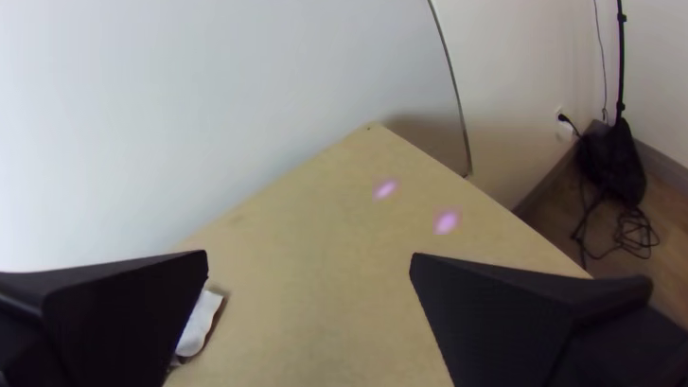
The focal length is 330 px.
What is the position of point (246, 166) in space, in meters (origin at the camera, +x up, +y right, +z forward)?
(0.052, -0.185, 0.600)

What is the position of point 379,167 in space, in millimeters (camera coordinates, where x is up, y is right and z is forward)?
(41, 57, 508)

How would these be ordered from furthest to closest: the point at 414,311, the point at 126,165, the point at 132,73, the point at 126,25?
1. the point at 126,165
2. the point at 132,73
3. the point at 126,25
4. the point at 414,311

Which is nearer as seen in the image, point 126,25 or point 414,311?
point 414,311

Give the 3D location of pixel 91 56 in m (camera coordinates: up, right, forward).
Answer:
(0.221, -0.403, 0.372)

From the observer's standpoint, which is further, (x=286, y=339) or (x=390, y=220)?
(x=390, y=220)

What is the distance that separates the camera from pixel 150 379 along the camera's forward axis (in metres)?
0.062

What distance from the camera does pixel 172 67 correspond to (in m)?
0.452

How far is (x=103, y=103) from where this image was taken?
0.419 meters

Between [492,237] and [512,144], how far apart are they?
774mm

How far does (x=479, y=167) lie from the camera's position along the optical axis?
37.06 inches

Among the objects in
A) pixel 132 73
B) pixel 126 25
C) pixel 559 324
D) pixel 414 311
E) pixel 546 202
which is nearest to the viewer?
pixel 559 324

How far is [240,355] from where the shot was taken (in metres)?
0.348

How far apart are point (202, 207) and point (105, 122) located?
0.253 metres

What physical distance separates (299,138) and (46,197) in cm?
52.7

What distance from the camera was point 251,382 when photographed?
316mm

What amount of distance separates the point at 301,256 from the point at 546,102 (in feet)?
3.418

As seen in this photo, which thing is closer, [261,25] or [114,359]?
[114,359]

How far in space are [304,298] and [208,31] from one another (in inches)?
17.18

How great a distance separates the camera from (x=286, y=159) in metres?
0.633

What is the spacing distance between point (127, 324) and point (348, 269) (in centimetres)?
34.6

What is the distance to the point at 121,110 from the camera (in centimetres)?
44.1

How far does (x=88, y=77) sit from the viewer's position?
0.385 metres
